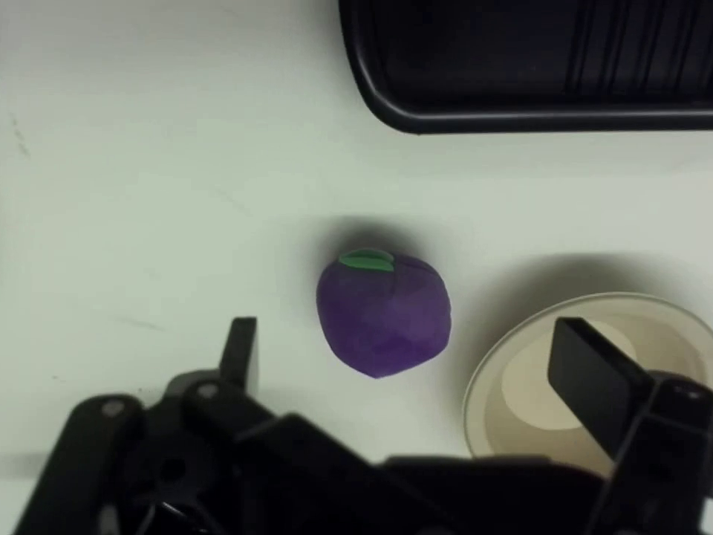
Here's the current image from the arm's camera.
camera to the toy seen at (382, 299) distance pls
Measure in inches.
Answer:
11.2 in, roughly.
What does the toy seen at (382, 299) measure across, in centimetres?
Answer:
Somewhere near 7.0 cm.
